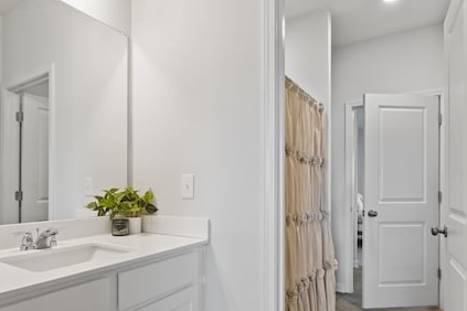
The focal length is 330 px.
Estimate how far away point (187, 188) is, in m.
1.72
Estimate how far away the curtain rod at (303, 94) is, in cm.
213.2
